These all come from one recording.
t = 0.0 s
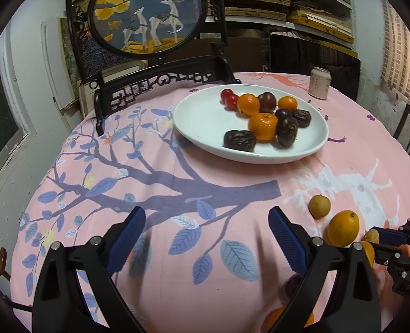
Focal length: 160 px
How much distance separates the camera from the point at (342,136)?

0.224m

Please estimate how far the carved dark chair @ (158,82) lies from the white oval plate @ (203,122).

0.214m

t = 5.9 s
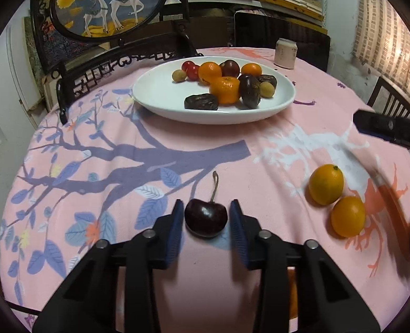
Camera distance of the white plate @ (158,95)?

0.233m

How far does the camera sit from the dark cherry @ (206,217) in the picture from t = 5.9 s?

0.102m

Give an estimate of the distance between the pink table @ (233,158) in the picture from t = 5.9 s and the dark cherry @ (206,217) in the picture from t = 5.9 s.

0.076m

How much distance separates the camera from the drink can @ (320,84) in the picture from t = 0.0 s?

0.320m

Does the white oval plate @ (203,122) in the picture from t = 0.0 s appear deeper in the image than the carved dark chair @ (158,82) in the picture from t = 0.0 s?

no

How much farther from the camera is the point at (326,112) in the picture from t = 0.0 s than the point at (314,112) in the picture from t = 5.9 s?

0.071m

